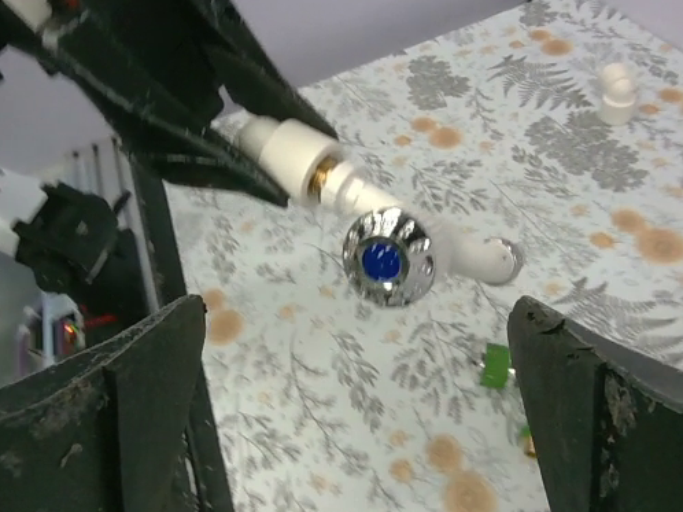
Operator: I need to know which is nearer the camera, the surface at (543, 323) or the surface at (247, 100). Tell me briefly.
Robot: It's the surface at (543, 323).
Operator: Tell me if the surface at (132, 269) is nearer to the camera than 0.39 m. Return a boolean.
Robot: false
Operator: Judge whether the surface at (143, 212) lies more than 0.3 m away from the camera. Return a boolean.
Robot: true
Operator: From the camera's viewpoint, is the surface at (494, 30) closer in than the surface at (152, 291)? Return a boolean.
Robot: false
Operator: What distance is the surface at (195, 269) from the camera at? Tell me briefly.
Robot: The depth is 0.622 m.
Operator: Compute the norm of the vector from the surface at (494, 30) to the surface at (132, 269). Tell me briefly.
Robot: It comes to 0.615 m.
